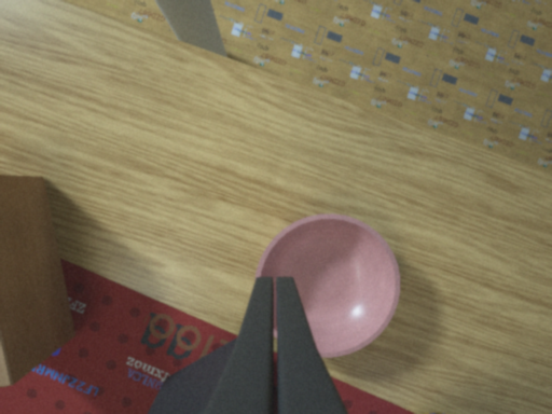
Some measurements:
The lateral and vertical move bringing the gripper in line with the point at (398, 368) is 88mm to the right and 117mm down.
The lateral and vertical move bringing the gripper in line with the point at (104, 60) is 109mm to the left and 87mm up.
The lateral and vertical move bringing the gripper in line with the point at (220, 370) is 32mm to the left and 87mm down.
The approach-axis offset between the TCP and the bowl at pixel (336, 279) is 82mm.
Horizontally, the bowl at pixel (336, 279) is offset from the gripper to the right.
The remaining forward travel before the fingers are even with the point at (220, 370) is 41mm.
